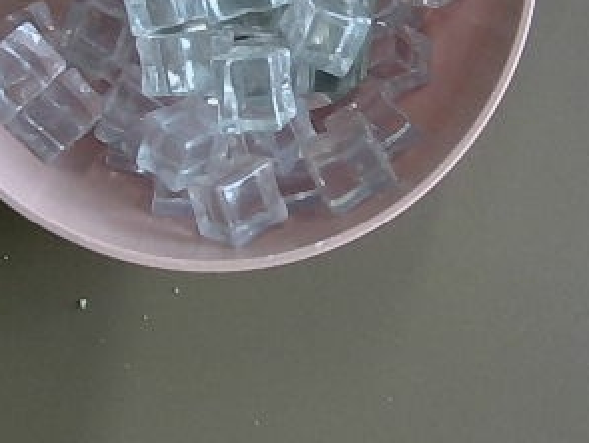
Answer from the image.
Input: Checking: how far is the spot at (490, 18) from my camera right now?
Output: 0.300 meters.
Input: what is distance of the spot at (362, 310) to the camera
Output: 0.375 meters.
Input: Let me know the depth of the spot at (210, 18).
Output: 0.283 meters.
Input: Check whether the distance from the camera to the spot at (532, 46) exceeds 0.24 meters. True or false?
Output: True.
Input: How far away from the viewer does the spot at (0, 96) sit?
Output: 0.298 meters.
